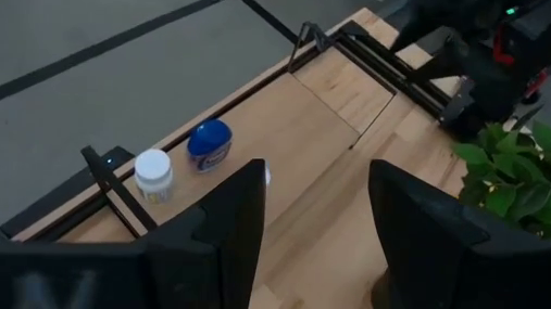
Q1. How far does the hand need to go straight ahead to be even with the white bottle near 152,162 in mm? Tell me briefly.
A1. About 308 millimeters along the axis.

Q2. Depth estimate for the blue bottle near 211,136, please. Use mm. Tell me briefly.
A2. 499 millimeters or so.

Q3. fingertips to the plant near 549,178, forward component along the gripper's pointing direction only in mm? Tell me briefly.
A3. Approximately 158 millimeters.

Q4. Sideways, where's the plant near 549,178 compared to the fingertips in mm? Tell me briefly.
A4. 205 millimeters right, roughly.

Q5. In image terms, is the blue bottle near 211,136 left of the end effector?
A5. Yes.

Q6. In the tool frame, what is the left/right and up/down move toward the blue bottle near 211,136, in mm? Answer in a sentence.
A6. Move the gripper 122 millimeters left and 140 millimeters down.

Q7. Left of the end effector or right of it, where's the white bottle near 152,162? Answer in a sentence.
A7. It's left for the white bottle near 152,162.

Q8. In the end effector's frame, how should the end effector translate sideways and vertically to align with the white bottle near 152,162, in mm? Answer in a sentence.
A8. Go 187 millimeters left and 153 millimeters down.

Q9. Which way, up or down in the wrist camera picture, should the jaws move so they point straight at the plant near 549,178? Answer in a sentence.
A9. It's down.

